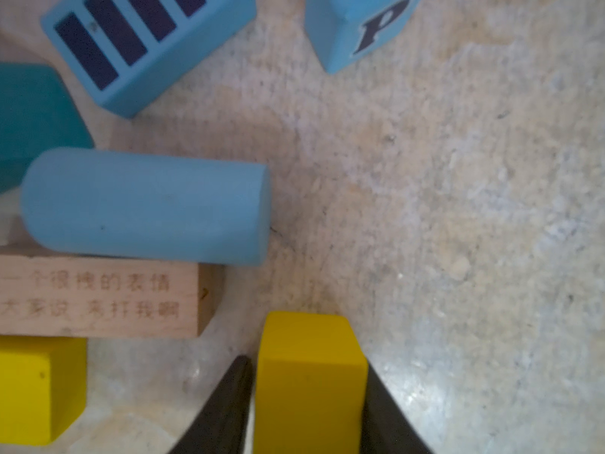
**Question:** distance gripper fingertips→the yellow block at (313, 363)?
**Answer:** 0.029 meters

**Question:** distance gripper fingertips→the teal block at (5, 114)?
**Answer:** 0.121 meters

